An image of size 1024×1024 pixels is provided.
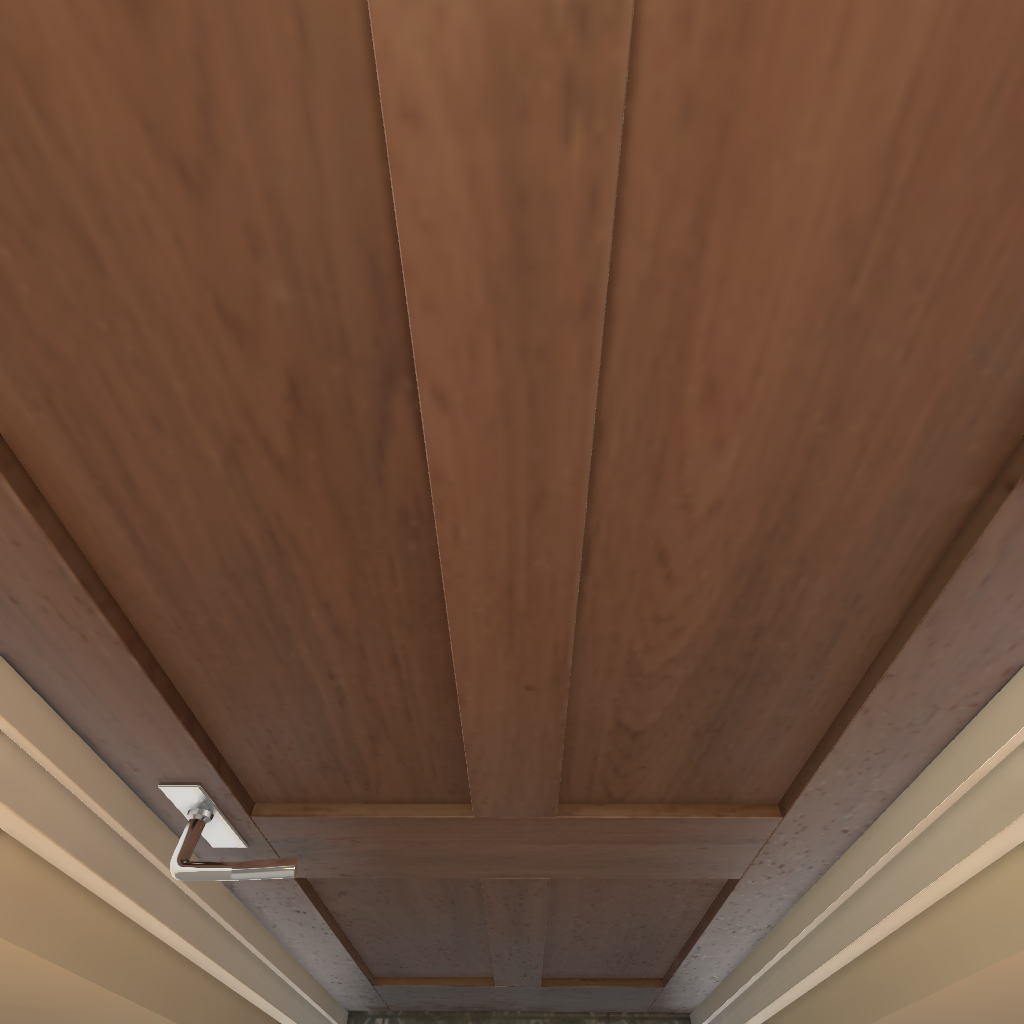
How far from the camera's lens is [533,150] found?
199mm

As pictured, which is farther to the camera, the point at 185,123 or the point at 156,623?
the point at 156,623

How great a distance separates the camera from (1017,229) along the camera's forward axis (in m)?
0.226

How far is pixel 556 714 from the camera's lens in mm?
435

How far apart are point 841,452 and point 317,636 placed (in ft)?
1.226

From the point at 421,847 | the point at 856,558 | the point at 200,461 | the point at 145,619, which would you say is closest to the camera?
the point at 200,461

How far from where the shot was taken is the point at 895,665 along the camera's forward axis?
0.391 m

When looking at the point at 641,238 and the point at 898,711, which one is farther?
the point at 898,711

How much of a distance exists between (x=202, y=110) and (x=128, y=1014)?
3.025 ft

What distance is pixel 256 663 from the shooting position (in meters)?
0.417

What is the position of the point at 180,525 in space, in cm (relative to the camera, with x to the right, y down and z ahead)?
(-21.1, 0.9, 33.1)

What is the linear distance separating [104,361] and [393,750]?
396 mm

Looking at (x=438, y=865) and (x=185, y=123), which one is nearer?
(x=185, y=123)

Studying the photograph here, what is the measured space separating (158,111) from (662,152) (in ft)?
0.656

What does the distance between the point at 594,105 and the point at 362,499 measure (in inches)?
8.88

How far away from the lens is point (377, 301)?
0.808ft

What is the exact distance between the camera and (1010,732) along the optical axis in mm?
397

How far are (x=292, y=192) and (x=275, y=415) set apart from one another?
0.362 feet

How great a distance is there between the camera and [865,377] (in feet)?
0.879

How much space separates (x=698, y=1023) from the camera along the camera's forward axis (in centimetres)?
109.7

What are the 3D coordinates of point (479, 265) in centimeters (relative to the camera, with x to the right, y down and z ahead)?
(-1.4, -10.6, 22.4)

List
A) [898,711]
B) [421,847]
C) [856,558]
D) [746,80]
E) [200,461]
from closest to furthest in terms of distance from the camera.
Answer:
[746,80] < [200,461] < [856,558] < [898,711] < [421,847]

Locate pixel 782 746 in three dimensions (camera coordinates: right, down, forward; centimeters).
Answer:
(25.5, 22.1, 49.0)
